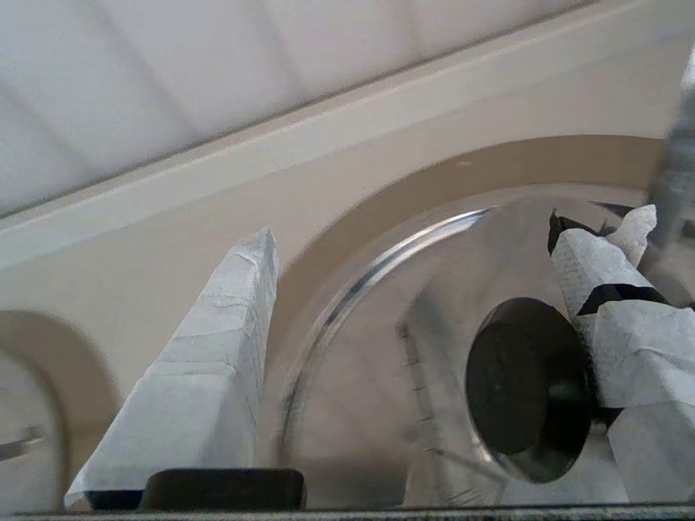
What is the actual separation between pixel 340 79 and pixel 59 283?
0.22 meters

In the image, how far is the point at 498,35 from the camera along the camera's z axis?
271 mm

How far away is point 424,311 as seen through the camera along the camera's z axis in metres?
0.22

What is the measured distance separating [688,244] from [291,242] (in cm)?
19.2

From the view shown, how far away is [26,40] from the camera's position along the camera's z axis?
265 millimetres

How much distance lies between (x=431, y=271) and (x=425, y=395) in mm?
60

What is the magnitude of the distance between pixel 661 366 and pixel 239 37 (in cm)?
27.3

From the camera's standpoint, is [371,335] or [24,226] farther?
[24,226]

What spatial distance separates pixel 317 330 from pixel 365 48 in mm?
171

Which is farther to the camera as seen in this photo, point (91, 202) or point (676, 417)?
point (91, 202)

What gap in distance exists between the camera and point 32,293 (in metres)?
0.31

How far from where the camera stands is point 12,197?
33.8 cm

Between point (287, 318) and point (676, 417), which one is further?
point (287, 318)

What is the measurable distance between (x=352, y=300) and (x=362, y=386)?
1.64 inches

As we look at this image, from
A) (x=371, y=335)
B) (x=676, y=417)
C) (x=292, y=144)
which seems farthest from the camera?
(x=292, y=144)

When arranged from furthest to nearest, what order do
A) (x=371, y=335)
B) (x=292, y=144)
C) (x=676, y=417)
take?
1. (x=292, y=144)
2. (x=371, y=335)
3. (x=676, y=417)

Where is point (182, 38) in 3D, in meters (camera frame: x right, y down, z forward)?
(-0.093, -0.126, 0.269)

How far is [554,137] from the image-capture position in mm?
240

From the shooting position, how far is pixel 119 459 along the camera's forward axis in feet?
0.19

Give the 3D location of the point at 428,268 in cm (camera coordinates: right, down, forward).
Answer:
(4.0, 0.4, 22.6)

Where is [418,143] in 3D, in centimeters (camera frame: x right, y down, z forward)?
(4.2, -6.8, 26.9)

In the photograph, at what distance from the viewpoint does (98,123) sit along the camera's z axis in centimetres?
30.5

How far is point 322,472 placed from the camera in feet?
0.62
